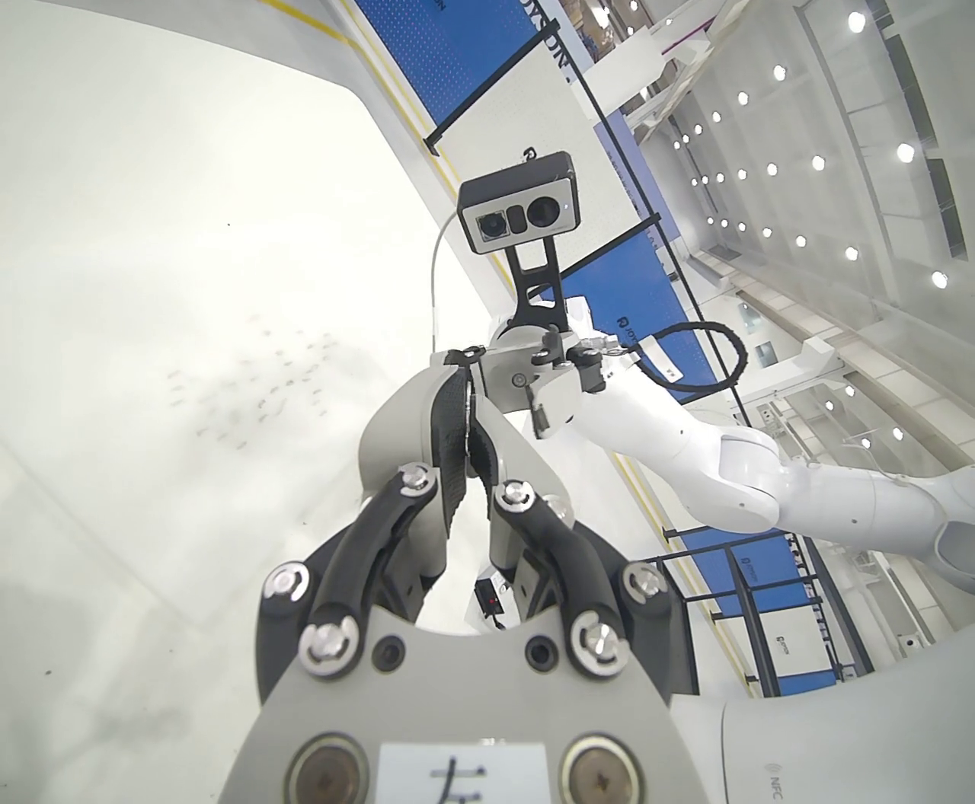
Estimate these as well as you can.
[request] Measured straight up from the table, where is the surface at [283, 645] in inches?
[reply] 6.6 inches
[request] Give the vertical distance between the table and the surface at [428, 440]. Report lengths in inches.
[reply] 7.0 inches
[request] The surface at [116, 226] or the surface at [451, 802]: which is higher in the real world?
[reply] the surface at [451, 802]
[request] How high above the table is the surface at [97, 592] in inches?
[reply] 0.0 inches
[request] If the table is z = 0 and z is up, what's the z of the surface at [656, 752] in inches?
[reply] 8.7 inches
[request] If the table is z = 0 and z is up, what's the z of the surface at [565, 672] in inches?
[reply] 8.3 inches
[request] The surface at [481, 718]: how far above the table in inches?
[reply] 7.9 inches
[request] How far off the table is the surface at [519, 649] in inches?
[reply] 8.0 inches
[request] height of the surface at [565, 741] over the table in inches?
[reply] 8.3 inches
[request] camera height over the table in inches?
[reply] 9.5 inches
